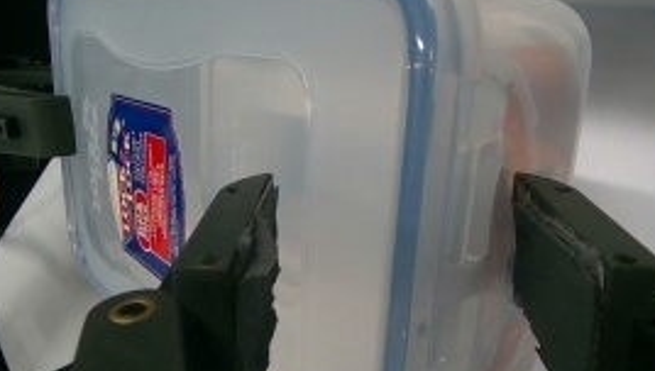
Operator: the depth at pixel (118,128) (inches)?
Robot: Somewhere near 7.6 inches.
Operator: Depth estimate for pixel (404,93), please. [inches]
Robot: Around 3.1 inches.
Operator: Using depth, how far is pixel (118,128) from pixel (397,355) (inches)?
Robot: Somewhere around 5.8 inches.
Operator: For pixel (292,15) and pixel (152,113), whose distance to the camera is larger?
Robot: Pixel (152,113) is more distant.
